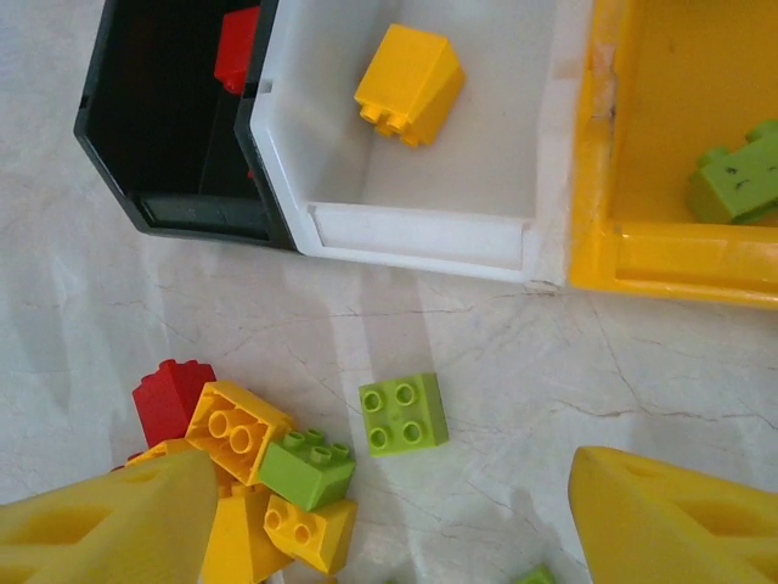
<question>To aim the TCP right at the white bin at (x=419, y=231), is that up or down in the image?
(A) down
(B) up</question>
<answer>(B)</answer>
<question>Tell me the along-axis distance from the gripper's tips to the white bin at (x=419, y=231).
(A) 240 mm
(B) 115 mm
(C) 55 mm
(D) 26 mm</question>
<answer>(B)</answer>
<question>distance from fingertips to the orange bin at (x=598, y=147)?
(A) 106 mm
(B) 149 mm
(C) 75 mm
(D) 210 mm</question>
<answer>(A)</answer>
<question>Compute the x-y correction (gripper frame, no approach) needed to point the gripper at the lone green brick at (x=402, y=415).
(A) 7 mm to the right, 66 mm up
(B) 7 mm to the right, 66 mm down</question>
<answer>(B)</answer>
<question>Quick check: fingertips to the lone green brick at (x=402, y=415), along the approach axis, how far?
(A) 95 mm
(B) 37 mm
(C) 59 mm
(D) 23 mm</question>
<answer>(A)</answer>
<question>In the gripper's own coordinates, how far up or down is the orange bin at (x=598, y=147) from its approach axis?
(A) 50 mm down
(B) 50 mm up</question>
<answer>(B)</answer>
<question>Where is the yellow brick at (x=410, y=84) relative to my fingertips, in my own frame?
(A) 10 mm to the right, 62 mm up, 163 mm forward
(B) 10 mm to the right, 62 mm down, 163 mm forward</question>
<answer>(A)</answer>
